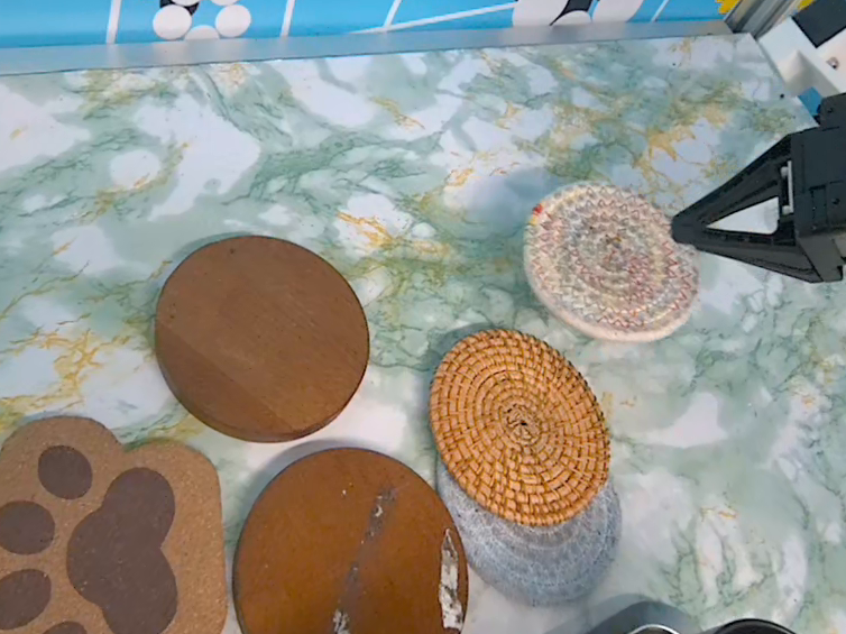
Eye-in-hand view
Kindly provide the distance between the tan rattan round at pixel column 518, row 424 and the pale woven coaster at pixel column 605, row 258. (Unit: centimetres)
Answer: It's about 10.4 cm.
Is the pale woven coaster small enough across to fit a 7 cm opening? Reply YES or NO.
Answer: NO
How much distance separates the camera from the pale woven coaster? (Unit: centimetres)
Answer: Roughly 43.8 cm from the viewpoint.
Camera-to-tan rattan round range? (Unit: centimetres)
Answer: Its depth is about 41.4 cm.
